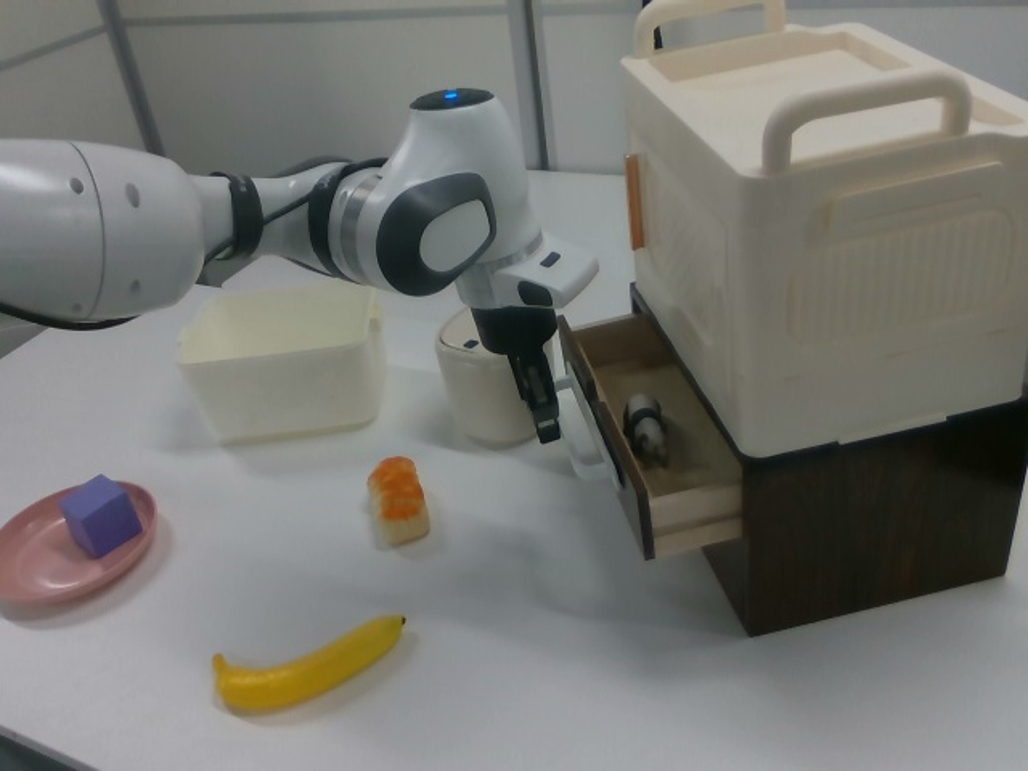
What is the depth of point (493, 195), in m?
0.783
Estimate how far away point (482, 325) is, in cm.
87.3
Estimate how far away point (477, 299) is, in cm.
84.4
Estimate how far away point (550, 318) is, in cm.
87.8
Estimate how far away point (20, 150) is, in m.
0.547
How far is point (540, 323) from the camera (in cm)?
86.8
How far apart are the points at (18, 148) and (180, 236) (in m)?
0.098
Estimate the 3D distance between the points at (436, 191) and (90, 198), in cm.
26.1
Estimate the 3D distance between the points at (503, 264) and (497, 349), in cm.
9.3
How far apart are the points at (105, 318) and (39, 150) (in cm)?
10.4
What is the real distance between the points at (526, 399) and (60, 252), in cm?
47.6
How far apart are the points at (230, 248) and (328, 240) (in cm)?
7.5
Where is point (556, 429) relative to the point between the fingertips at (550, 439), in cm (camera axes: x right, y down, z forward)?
0.6, -1.0, -1.3
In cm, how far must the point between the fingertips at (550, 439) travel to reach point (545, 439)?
1.9
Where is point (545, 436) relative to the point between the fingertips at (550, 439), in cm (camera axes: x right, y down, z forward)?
-0.5, -0.4, -2.0
